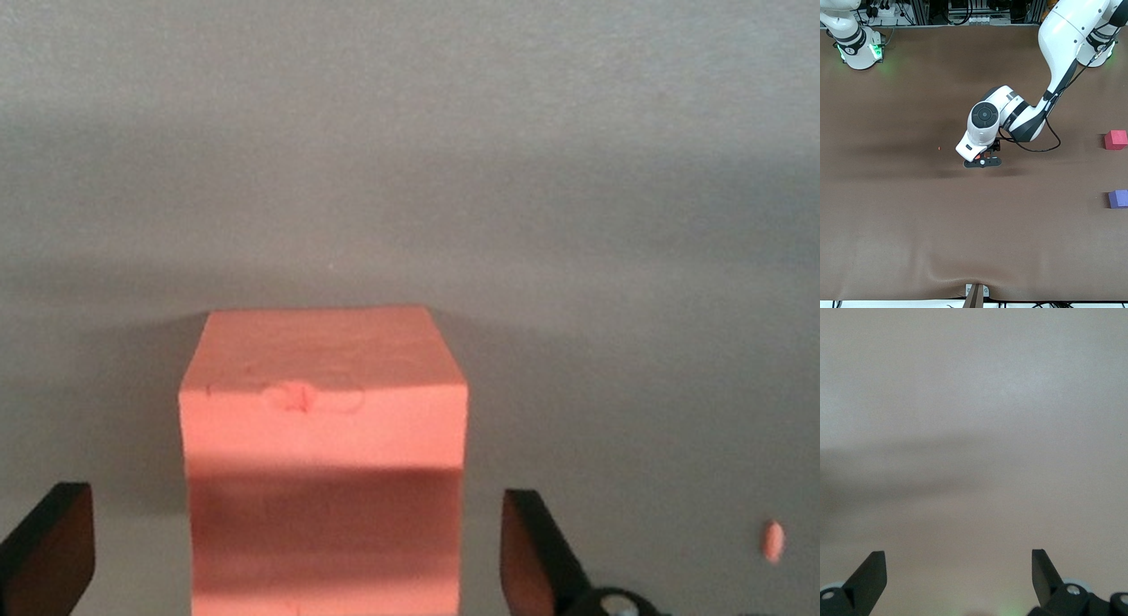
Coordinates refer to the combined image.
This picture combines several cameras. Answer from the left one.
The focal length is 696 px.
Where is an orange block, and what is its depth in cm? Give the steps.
Location: (321, 457)
Opposite edges: (184, 470), (463, 463)
Apparent size = √((463 - 184)² + (470 - 463)²) = 279 px
True size ≈ 6.0 cm
Depth = focal length × true size / apparent size = 696 × 6.0 / 279 = 15.0 cm
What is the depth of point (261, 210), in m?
0.192
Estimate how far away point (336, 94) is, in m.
0.186
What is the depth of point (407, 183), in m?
0.192
